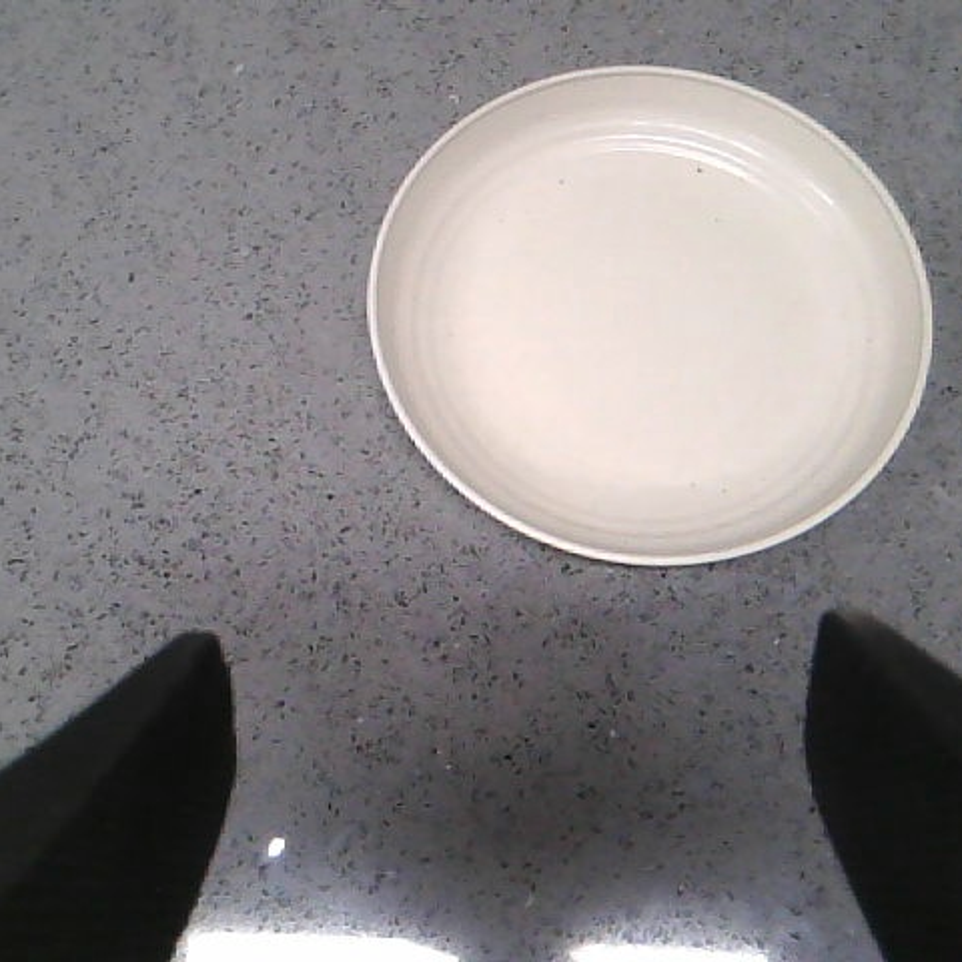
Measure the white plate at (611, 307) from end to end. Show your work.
Actual span ≈ 19.3 cm
Edges: (373, 260), (925, 371)
Span in the image = √((925 - 373)² + (371 - 260)²) = 563 px
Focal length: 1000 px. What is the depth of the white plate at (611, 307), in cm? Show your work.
Depth = focal length × actual span / span in the image = 1000 × 19.3 / 563 = 34.3 cm
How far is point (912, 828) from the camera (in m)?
0.095
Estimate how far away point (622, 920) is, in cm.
29.9
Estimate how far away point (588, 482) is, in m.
0.341
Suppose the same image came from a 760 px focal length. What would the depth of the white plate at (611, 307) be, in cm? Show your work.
Depth = focal length × actual span / span in the image = 760 × 19.3 / 563 = 26.1 cm
